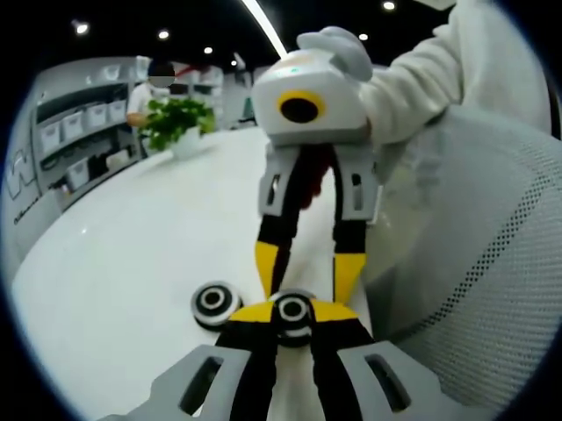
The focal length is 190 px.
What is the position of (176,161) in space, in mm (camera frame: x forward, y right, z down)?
(683, -490, -235)

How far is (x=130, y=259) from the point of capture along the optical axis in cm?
18.5

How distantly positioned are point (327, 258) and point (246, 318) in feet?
0.408

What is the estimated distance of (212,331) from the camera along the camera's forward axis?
0.381 ft

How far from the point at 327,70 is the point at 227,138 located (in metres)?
1.238

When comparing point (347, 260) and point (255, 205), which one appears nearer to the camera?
point (347, 260)

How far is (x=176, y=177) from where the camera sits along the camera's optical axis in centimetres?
47.2

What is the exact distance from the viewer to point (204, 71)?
9.024 feet

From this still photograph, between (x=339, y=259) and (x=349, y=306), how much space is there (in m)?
0.049

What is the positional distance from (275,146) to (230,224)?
0.462 ft

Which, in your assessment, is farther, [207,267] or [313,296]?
[207,267]

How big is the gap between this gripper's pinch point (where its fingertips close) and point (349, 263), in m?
0.047

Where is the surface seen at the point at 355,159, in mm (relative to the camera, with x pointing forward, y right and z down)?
(124, 48, -40)

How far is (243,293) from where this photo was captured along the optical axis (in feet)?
0.505

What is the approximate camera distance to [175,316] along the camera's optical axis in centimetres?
12.7

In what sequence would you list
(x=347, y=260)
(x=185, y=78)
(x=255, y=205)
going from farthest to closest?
1. (x=185, y=78)
2. (x=255, y=205)
3. (x=347, y=260)

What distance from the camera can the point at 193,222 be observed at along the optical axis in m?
0.259

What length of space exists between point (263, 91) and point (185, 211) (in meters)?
0.265

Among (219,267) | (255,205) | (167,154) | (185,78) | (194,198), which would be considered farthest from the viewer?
(185,78)

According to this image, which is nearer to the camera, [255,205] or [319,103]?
[319,103]

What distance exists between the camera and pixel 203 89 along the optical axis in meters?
2.945

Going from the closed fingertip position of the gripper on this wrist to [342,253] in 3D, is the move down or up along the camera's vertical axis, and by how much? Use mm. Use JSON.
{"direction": "up", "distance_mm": 32}

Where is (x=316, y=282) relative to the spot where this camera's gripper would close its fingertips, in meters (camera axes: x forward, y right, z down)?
(0.046, 0.022, 0.003)

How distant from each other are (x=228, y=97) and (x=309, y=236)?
5145 millimetres

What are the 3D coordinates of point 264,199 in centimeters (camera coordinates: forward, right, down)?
(14.9, -1.9, -1.3)

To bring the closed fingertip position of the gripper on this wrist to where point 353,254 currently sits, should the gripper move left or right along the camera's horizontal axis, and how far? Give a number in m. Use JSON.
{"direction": "right", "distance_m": 0.042}

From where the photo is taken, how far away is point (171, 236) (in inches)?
9.04
